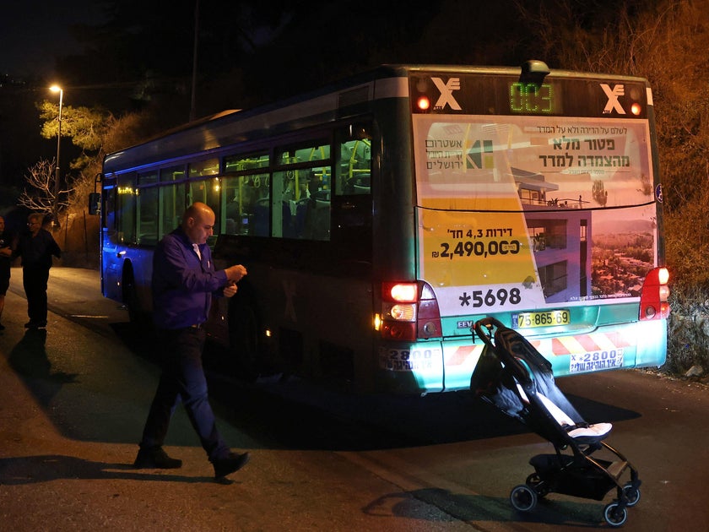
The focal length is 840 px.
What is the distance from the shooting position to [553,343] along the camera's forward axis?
6841 millimetres

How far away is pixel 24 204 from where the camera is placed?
47.2 metres

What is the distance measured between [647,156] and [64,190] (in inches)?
1767

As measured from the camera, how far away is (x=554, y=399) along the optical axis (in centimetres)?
516

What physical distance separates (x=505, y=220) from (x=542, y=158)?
0.64 meters

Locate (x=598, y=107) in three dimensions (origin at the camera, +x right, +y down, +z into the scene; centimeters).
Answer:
(206, -134, 709)

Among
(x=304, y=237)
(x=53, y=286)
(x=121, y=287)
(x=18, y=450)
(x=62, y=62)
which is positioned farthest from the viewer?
(x=62, y=62)

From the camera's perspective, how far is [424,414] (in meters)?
7.86

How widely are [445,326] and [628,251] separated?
1902mm

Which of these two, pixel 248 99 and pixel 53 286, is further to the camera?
pixel 248 99

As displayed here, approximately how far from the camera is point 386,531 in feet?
15.7

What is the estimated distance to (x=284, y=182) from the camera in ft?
26.5

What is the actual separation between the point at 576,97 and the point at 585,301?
171 centimetres

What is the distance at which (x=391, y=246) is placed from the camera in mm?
6284

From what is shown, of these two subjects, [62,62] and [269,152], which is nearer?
[269,152]

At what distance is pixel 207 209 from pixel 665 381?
18.7ft

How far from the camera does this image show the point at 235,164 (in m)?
9.20

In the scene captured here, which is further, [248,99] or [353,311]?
[248,99]

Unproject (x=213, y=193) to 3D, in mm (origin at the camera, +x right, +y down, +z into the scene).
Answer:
(-1662, -849, 9851)

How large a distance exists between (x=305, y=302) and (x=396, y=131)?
2074mm

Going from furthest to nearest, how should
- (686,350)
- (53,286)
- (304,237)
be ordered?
1. (53,286)
2. (686,350)
3. (304,237)

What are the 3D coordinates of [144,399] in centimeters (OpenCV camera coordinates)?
(-208, 132, 831)

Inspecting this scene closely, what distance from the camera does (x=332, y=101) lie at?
7024mm
